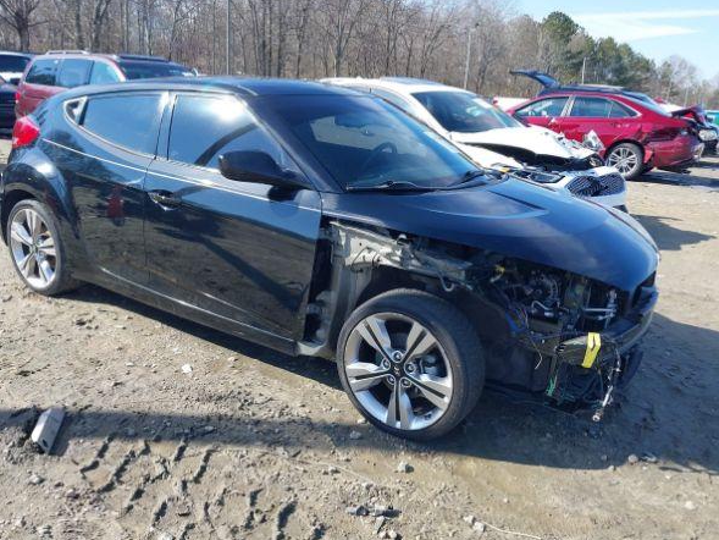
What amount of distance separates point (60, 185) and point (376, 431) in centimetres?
287

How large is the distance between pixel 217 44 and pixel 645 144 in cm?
3582

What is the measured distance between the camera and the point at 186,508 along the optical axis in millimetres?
2818

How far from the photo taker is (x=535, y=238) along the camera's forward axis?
325 cm

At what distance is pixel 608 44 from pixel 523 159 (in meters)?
78.4

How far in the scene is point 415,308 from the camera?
3.17 m

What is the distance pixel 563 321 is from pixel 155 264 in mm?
2508

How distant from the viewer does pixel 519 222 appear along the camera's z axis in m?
3.39

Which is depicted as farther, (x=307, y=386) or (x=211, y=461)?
(x=307, y=386)

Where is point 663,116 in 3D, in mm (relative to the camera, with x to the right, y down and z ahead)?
(6030, -3039, 12704)

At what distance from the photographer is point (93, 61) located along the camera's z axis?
11561mm

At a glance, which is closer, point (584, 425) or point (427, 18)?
point (584, 425)

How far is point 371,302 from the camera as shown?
3.32 metres

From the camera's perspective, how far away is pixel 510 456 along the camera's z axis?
3296 mm

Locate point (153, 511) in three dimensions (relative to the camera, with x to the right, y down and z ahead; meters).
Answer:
(-0.89, 1.04, 2.80)

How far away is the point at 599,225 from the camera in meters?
3.70

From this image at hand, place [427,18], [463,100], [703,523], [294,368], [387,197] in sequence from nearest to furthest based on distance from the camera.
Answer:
[703,523] → [387,197] → [294,368] → [463,100] → [427,18]

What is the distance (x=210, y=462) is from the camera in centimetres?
313

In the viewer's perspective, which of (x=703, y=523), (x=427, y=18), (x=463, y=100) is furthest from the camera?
(x=427, y=18)

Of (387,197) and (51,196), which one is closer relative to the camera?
(387,197)

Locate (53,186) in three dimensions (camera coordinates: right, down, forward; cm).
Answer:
(-218, -60, 462)

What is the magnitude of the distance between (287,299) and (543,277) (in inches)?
54.2

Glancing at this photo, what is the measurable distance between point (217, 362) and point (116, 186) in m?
1.32
